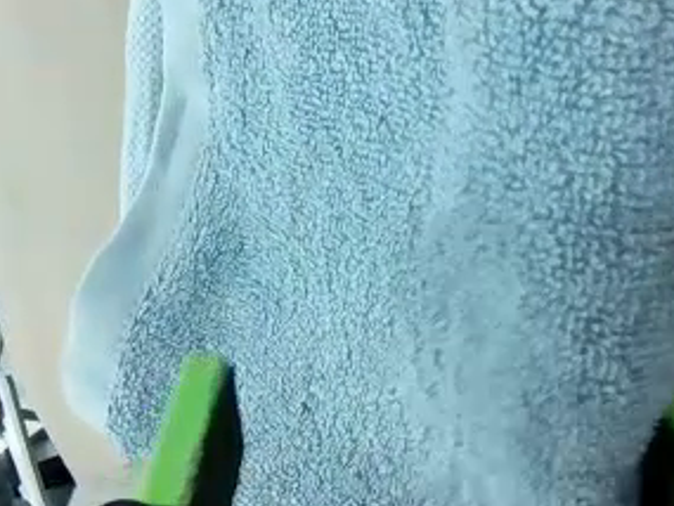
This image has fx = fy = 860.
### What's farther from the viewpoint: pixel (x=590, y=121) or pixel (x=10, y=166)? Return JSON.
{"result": "pixel (x=10, y=166)"}

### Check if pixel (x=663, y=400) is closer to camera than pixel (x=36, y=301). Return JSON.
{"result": true}

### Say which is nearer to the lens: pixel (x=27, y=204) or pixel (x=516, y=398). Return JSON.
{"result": "pixel (x=516, y=398)"}

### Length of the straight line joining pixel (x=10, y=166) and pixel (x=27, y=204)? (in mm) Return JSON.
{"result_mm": 33}

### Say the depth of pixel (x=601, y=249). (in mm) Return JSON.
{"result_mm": 105}

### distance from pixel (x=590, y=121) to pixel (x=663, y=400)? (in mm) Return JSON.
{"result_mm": 42}

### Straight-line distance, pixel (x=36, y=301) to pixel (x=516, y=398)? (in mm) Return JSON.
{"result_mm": 515}

